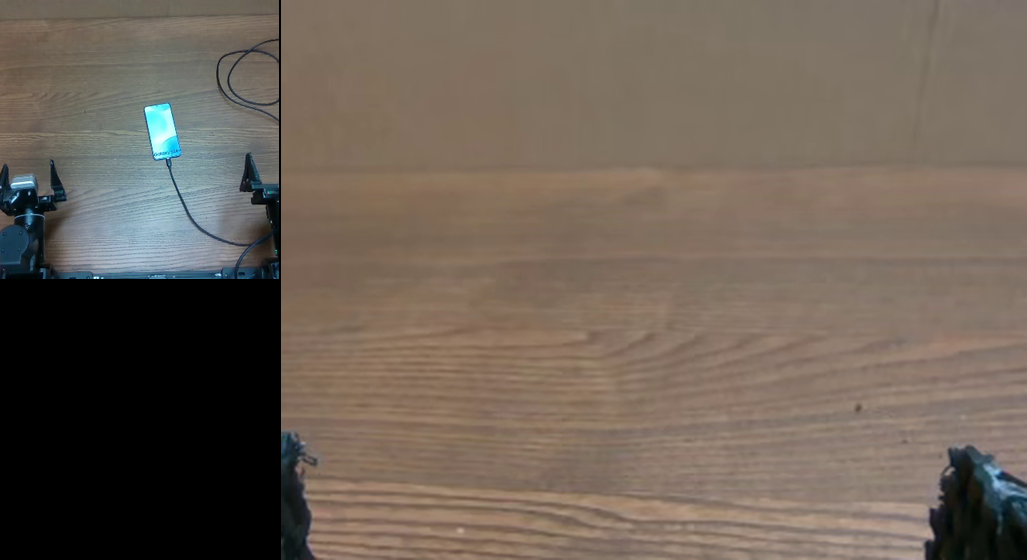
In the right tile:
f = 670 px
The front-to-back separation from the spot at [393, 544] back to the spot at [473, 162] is 346 millimeters.
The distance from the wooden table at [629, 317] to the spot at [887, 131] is 315 millimeters.
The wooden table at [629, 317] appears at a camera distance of 421 millimeters.
